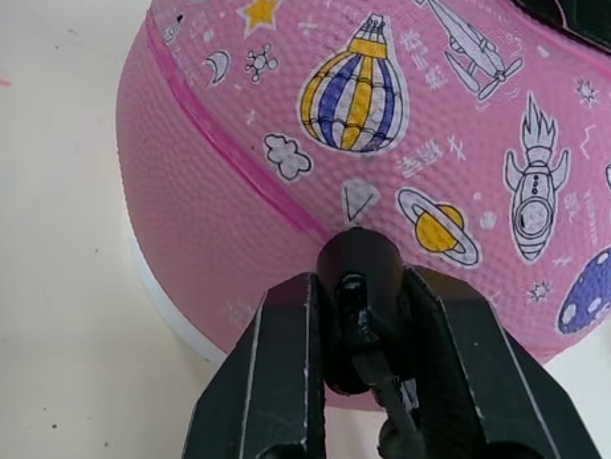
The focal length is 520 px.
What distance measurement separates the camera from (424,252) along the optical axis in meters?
0.11

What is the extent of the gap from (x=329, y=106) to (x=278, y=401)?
0.06 meters

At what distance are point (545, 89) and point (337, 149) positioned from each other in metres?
0.05

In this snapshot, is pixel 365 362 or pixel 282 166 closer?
pixel 365 362

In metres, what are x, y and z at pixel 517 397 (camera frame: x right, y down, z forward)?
(0.026, 0.021, 0.062)

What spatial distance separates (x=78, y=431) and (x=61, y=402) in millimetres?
11

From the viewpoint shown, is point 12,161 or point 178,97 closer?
point 178,97

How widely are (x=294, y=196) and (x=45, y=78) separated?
0.18m

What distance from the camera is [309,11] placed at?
0.348 ft

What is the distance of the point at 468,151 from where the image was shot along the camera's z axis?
10.5 centimetres

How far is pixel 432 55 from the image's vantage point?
104 mm

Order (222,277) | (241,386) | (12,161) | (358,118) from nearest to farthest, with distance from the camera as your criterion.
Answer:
(241,386), (358,118), (222,277), (12,161)

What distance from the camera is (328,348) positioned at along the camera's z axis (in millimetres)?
86

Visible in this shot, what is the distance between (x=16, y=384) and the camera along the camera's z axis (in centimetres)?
15.6

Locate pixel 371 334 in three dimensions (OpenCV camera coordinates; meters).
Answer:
(0.011, 0.017, 0.082)

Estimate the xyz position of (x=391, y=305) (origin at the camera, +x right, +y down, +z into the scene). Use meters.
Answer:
(0.015, 0.013, 0.087)

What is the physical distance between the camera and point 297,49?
0.10m

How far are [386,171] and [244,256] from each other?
38 millimetres

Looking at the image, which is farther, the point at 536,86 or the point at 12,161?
the point at 12,161

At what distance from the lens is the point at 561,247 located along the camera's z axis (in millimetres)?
114

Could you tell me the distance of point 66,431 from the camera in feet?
0.52

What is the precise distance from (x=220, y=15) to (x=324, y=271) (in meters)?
0.06

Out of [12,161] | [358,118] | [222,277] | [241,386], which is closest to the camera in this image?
[241,386]
